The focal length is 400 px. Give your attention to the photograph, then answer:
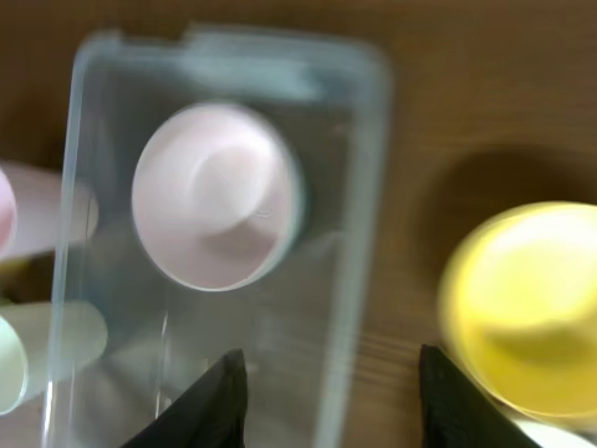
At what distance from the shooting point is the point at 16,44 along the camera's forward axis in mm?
413

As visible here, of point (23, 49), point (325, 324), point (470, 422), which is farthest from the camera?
point (23, 49)

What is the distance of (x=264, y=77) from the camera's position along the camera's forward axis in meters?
0.251

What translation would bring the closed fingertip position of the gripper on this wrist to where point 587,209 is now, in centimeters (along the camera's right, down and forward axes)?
(15.2, -4.2, 11.5)

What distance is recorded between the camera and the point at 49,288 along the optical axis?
40.7 centimetres

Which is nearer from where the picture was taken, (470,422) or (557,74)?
(470,422)

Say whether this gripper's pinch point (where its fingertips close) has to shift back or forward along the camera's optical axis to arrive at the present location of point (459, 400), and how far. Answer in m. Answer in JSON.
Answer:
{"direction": "back", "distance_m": 0.028}

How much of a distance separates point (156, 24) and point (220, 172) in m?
0.156

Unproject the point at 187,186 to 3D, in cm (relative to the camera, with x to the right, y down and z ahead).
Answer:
(-8.1, -2.8, 29.9)

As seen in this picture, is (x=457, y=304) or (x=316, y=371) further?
(x=316, y=371)

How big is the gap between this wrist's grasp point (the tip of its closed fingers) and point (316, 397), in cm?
23.7

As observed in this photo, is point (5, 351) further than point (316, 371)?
Yes

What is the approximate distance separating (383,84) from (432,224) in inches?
4.18

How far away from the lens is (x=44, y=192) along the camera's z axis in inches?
12.76

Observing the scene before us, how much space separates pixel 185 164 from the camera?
29.7cm

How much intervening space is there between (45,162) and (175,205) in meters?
0.197

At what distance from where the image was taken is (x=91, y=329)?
0.366m

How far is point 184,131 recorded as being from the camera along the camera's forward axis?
0.285 meters

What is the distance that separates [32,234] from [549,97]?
1.239ft

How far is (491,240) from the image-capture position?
0.250 metres

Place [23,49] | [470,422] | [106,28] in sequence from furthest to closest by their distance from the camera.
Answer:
[23,49], [106,28], [470,422]

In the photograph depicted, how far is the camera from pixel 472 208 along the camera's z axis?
10.48 inches

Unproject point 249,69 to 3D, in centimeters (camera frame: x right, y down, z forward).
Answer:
(-2.9, -9.2, 24.0)

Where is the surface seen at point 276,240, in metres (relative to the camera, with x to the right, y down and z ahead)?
(-0.015, 0.012, 0.293)

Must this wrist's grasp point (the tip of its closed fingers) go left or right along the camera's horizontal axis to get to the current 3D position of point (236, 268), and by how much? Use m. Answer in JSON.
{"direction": "left", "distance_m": 0.050}

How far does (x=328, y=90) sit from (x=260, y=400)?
0.243 metres

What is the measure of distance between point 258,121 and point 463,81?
0.475 feet
